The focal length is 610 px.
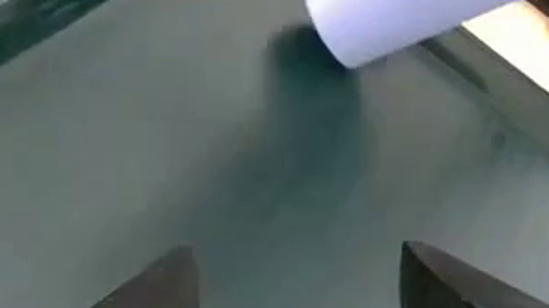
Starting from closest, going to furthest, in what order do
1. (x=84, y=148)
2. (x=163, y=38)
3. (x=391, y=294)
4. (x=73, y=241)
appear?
(x=73, y=241)
(x=84, y=148)
(x=391, y=294)
(x=163, y=38)

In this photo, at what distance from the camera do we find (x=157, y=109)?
0.925 feet

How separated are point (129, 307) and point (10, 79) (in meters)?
0.209

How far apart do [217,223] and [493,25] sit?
31.2 cm

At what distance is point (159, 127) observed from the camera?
277 millimetres

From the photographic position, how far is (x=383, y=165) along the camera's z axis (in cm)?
32.8

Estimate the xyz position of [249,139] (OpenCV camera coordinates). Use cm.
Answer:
(-1.3, -0.7, 29.7)

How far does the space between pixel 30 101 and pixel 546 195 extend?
0.299m

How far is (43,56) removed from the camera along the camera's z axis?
0.271m

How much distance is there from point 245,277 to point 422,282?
16.4 centimetres

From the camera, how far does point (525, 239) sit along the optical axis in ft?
1.125

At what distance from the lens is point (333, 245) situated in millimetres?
282

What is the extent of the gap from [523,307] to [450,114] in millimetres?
315

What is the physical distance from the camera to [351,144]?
0.327 metres

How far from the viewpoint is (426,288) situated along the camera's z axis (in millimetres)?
94

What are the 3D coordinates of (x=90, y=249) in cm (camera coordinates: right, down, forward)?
(-7.1, 3.7, 22.9)

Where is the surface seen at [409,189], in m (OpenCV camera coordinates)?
(0.071, 0.019, 0.325)

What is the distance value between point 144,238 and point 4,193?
5.7 cm

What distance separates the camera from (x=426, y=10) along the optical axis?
0.311 metres

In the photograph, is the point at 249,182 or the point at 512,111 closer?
the point at 249,182

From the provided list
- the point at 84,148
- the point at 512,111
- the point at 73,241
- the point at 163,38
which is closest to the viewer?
the point at 73,241

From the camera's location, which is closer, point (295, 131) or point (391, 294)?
point (391, 294)
